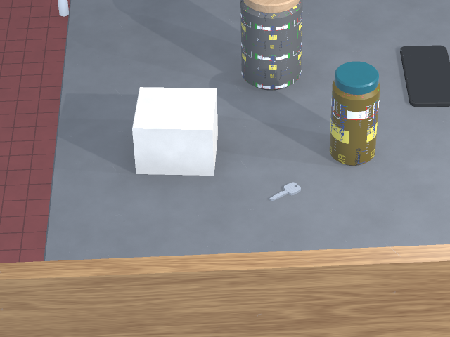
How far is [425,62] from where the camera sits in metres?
1.831

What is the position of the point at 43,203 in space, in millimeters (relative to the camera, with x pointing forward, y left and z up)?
(3011, 436, -84)

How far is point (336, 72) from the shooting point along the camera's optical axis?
5.262 ft

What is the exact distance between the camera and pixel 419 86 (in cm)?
178.7

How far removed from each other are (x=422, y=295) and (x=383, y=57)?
0.830m

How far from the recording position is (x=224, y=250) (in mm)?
1550

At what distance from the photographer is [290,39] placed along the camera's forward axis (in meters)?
1.748

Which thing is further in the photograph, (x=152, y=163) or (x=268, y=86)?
(x=268, y=86)

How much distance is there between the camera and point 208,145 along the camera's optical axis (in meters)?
1.626

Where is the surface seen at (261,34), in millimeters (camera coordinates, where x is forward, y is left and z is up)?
(1736, -50, 185)

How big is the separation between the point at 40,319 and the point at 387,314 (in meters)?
0.300

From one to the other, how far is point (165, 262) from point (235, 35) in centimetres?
90.2

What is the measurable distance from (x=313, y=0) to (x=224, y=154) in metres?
0.405

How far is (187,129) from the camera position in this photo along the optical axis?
1.611m

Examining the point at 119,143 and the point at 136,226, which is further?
the point at 119,143

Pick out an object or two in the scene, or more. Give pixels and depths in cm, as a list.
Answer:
- jar [354,113]: 160.5 cm
- box [176,131]: 161.4 cm

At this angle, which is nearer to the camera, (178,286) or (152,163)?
(178,286)

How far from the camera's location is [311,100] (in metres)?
1.782
